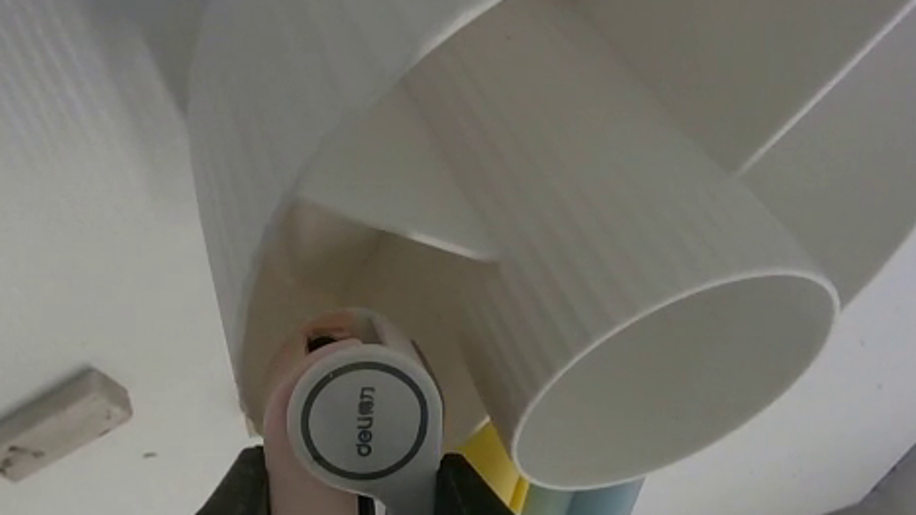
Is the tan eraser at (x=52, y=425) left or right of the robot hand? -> left
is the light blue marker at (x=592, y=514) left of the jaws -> no
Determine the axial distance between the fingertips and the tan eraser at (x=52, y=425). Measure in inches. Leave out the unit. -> 2.9
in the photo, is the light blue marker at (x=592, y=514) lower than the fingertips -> yes
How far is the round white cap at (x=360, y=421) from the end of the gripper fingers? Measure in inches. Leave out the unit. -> 1.1
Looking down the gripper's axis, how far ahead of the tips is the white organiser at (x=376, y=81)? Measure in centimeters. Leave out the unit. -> 1.2
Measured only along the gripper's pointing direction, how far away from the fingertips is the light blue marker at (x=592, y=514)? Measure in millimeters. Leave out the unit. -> 9
